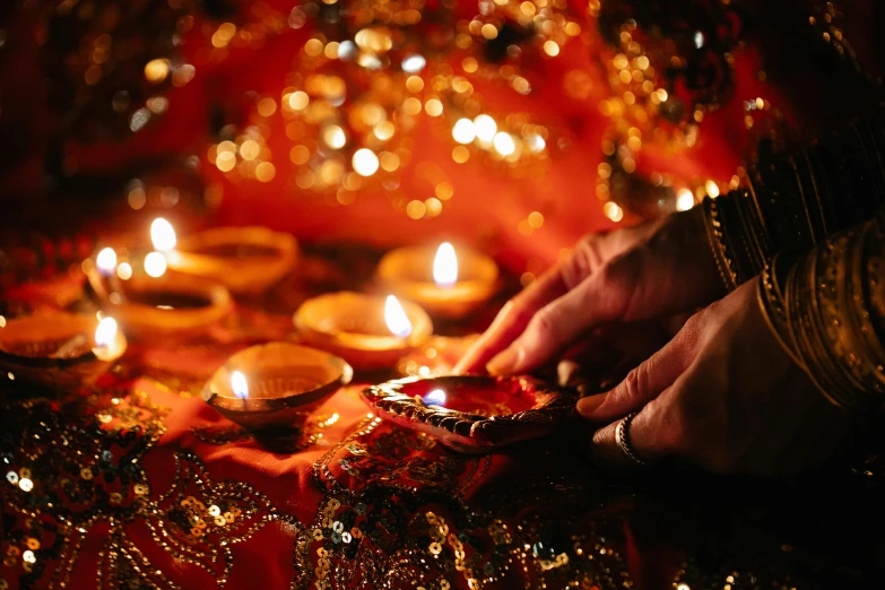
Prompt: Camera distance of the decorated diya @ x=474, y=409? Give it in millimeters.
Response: 486 mm

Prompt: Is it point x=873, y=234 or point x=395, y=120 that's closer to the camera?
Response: Point x=873, y=234

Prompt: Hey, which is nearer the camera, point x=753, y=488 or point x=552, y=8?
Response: Point x=753, y=488

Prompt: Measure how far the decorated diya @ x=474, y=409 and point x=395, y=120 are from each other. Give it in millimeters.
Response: 281 mm

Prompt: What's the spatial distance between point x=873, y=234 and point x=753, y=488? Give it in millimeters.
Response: 105 mm

